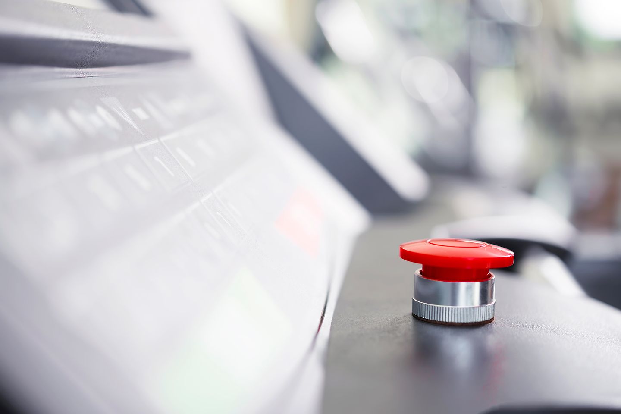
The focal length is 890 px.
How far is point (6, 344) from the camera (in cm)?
21.8
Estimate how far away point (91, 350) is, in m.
0.226
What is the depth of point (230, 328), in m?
0.266
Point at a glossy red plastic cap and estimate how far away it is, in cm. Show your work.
Pixel: (456, 258)
Edge pixels: (399, 254), (512, 262)
Apparent size = √((512 − 399)² + (262 − 254)²) = 113 px
True size ≈ 4.0 cm
Distance = focal length × true size / apparent size = 890 × 4.0 / 113 = 31.5 cm
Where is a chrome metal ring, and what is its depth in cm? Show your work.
Pixel: (453, 300)
Edge pixels: (412, 298), (495, 303)
Apparent size = √((495 − 412)² + (303 − 298)²) = 83 px
True size ≈ 2.9 cm
Distance = focal length × true size / apparent size = 890 × 2.9 / 83 = 31.1 cm
